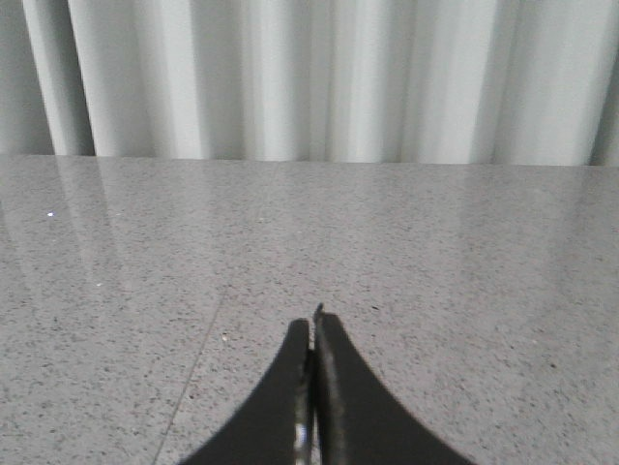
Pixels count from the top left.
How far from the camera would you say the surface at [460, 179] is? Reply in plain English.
Approximately 24.9 inches.
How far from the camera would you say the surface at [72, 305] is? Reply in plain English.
Approximately 14.9 inches.
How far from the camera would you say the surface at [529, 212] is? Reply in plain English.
Approximately 21.1 inches.
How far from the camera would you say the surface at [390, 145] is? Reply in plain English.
Approximately 27.6 inches.
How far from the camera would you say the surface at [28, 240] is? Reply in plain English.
Approximately 18.7 inches.
